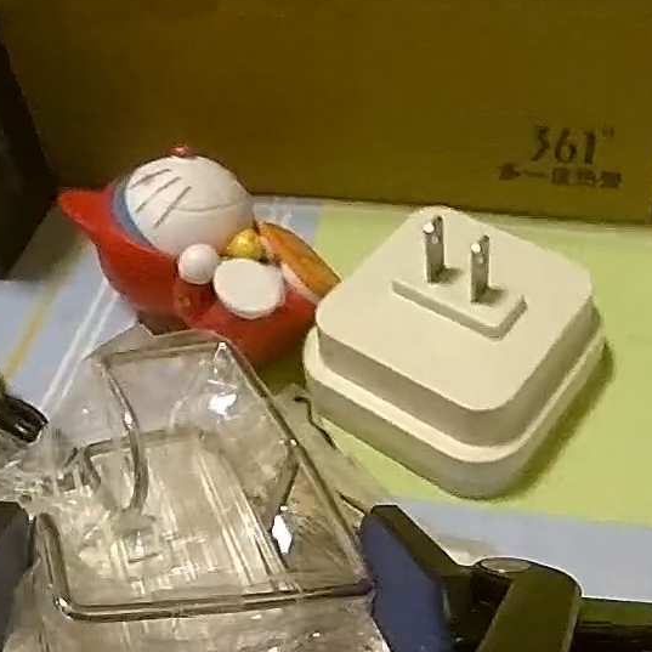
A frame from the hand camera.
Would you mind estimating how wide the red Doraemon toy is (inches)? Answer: About 1.7 in.
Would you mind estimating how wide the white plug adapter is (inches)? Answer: About 2.5 in.
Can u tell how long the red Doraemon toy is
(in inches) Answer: Maybe 2.6 in.
